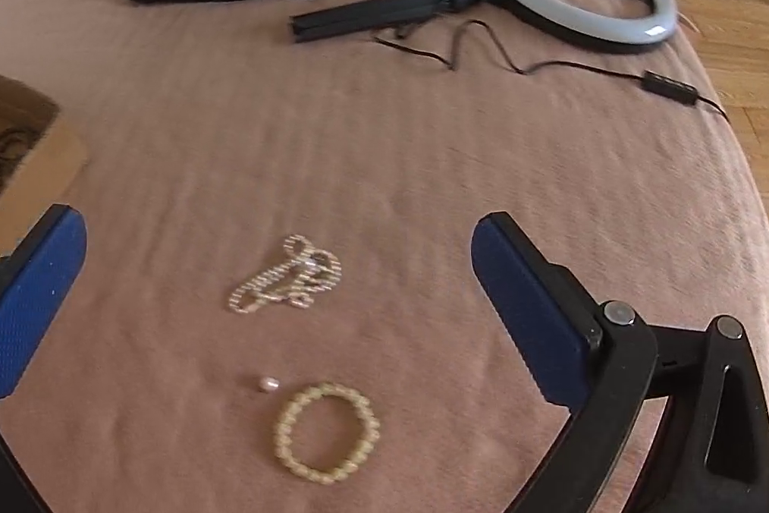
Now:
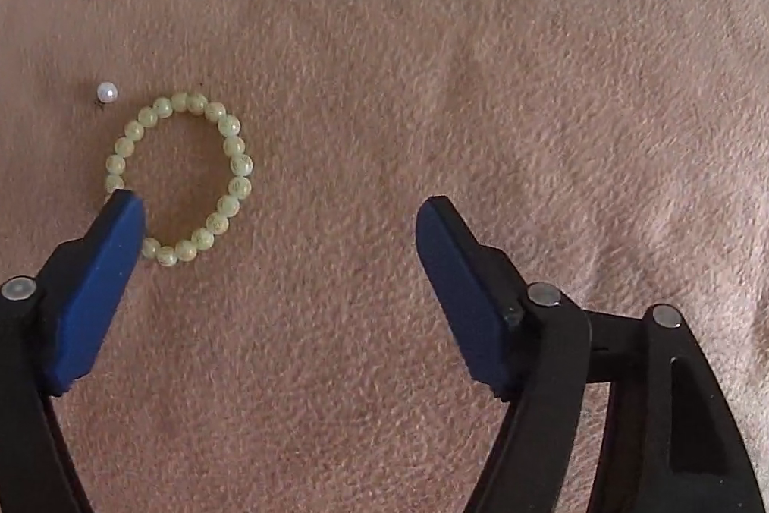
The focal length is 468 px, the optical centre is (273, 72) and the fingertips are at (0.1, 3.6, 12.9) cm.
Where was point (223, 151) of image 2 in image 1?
[357, 416]
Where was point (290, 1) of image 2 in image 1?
[388, 320]
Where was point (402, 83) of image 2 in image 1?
[462, 366]
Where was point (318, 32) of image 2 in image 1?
[409, 340]
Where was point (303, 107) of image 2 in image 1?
[406, 387]
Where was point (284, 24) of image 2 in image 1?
[386, 336]
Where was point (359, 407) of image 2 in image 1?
out of view
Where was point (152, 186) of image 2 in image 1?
[309, 440]
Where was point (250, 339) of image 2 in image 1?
out of view
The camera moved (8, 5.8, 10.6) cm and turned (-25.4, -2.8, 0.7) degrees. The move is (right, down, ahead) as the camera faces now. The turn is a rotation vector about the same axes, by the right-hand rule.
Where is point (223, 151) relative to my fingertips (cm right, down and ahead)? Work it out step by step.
Same point in image 1: (357, 416)
Lens distortion: too large to triangulate
Estimated depth ~ 16.7 cm
Right of the camera = (x - centre x) * depth / focal length = (223 - 273) * 16.7 / 468 = -1.8 cm
Down from the camera = (y - centre y) * depth / focal length = (151 - 72) * 16.7 / 468 = 2.8 cm
From the fingertips = (right, down, depth) - fingertips = (-1.8, 2.8, 16.7) - (0.1, 3.6, 12.9) = (-1.9, -0.8, 3.8) cm
Between the fingers? no
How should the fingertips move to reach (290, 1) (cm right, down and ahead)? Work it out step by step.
Same point in image 1: (388, 320)
Lens distortion: too large to triangulate
Estimated depth ~ 18.6 cm
Right of the camera = (x - centre x) * depth / focal length = (290 - 273) * 18.6 / 468 = 0.7 cm
Down from the camera = (y - centre y) * depth / focal length = (1 - 72) * 18.6 / 468 = -2.8 cm
From the fingertips = (right, down, depth) - fingertips = (0.7, -2.8, 18.6) - (0.1, 3.6, 12.9) = (0.6, -6.4, 5.7) cm
Between the fingers? no
